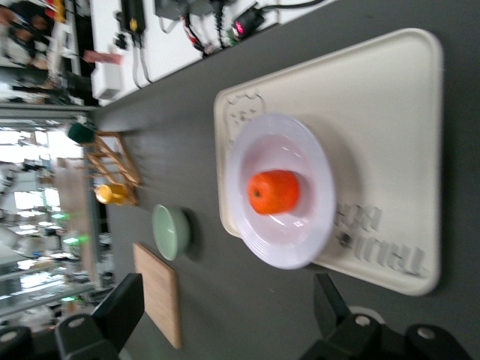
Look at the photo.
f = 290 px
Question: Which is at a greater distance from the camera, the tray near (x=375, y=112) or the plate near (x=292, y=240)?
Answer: the plate

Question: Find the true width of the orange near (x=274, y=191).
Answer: 75 millimetres

